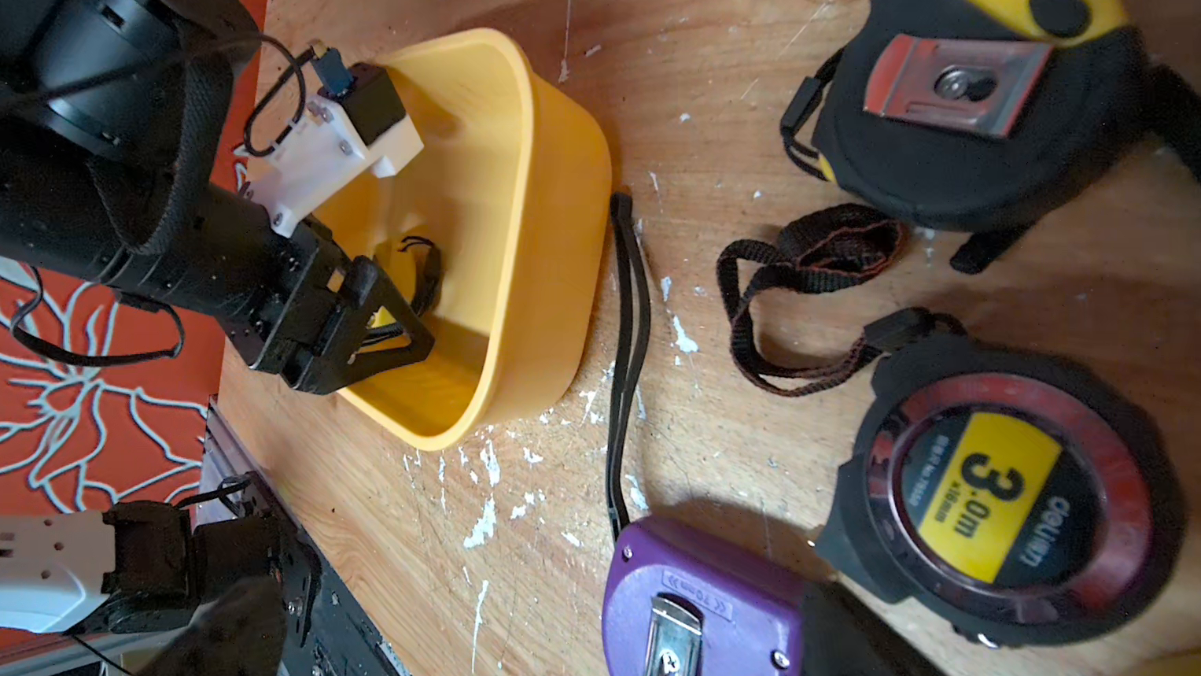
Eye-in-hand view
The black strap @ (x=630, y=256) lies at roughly 227 millimetres from the camera.
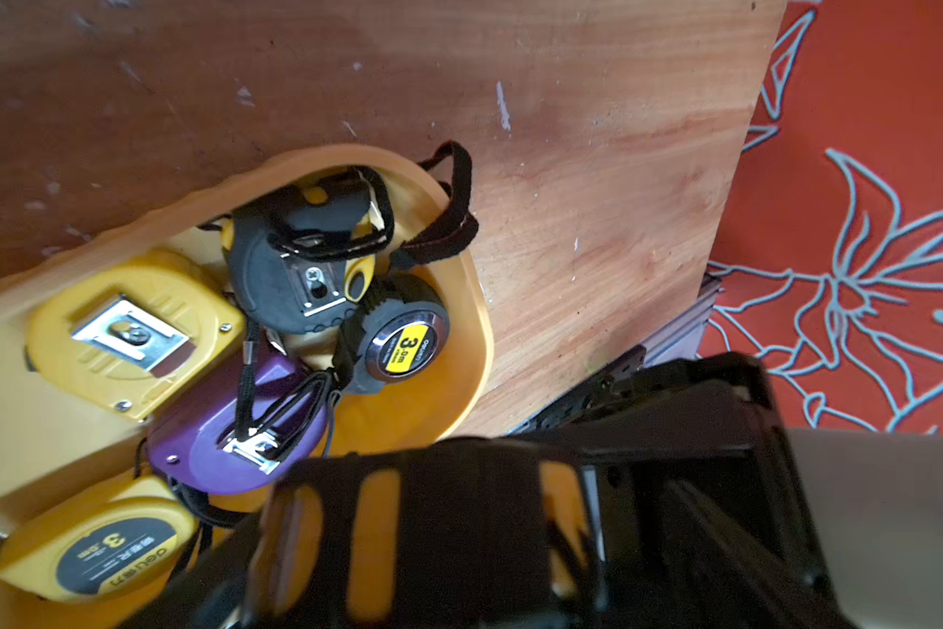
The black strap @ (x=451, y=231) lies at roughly 164 millimetres from the camera.
